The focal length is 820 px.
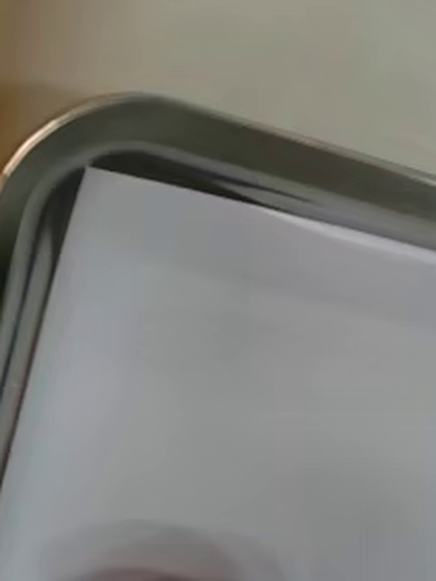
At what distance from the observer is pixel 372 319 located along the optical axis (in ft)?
0.872

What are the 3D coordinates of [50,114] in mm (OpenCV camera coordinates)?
(-47, -49, 225)

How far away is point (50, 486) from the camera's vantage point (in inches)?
9.90

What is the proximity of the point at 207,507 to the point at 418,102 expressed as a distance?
146 millimetres

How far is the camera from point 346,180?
220mm

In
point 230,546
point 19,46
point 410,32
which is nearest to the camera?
point 19,46

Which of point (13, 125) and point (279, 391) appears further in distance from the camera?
point (279, 391)

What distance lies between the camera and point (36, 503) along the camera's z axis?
0.826 ft

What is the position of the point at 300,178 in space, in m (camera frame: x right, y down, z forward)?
(0.022, -0.030, 0.216)

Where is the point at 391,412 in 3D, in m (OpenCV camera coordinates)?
(0.058, 0.041, 0.276)

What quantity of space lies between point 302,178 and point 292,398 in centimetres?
8.1

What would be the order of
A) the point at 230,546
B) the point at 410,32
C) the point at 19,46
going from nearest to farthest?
1. the point at 19,46
2. the point at 410,32
3. the point at 230,546

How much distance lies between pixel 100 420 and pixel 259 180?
0.295 feet

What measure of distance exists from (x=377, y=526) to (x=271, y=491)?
1.69 inches

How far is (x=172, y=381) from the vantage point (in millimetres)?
253

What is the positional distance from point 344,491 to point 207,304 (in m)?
0.084

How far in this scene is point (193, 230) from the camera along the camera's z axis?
242 mm

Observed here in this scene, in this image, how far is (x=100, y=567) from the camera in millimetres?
263

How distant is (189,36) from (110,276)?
0.073 metres

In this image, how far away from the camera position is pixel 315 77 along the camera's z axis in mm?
242

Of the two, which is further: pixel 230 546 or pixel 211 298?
pixel 230 546

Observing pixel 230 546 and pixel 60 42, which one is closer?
pixel 60 42

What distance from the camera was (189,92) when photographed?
0.767ft
